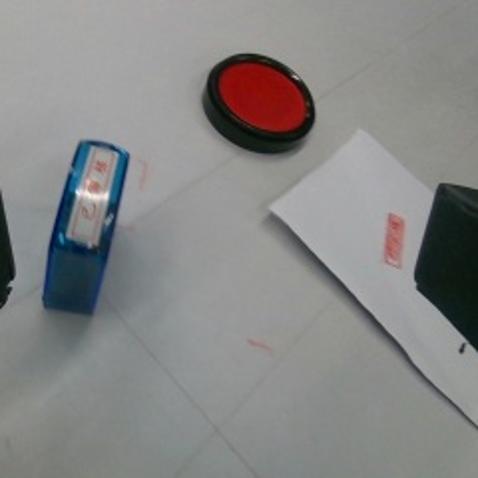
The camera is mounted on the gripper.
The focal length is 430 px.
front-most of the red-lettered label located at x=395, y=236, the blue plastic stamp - the blue plastic stamp
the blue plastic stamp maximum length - 6.6 cm
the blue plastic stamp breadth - 1.9 cm
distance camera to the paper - 24.3 cm
